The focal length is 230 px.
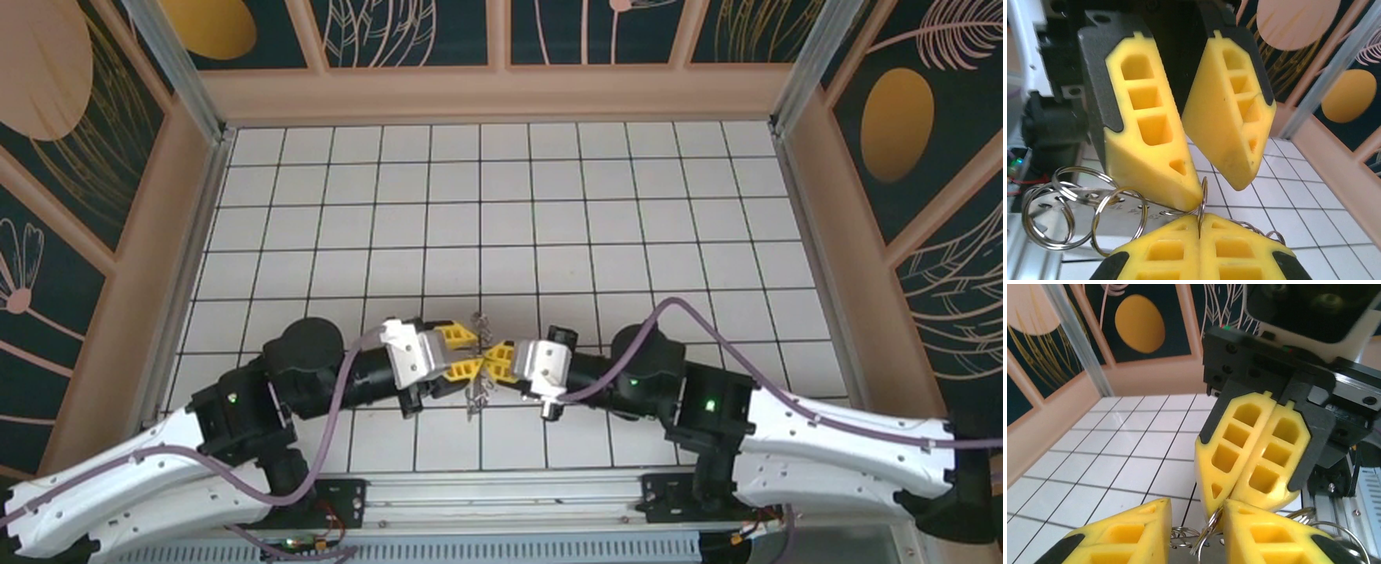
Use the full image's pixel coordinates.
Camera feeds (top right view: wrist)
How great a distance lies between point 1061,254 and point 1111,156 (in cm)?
32.0

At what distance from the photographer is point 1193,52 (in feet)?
0.362

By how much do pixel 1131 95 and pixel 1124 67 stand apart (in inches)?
0.41

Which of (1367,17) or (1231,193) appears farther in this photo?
(1367,17)

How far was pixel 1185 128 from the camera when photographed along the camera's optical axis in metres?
0.135

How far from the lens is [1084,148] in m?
0.477

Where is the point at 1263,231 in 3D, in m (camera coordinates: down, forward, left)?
(0.187, 0.479, -0.145)

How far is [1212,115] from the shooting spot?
106 mm

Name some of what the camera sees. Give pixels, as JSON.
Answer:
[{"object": "keyring", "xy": [1204, 195]}]

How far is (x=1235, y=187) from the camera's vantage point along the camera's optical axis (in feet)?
0.332

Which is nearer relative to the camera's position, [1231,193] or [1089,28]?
[1089,28]

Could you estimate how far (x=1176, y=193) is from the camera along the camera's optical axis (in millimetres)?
80

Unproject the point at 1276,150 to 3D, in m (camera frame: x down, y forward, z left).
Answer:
(0.028, 0.777, -0.282)

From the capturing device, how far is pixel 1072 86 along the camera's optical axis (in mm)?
119

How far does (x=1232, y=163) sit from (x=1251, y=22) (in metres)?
0.653

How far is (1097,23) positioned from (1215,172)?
0.512 metres

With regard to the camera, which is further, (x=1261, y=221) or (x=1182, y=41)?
(x=1261, y=221)

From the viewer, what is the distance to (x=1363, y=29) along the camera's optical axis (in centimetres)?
69.9
